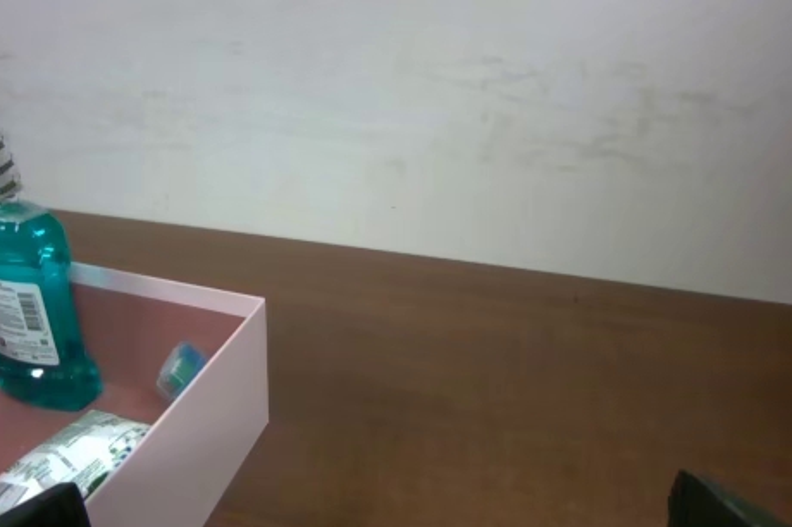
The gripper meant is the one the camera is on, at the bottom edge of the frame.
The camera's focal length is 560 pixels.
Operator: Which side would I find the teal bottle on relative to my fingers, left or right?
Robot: Left.
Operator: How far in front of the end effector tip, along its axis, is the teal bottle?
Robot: About 215 mm.
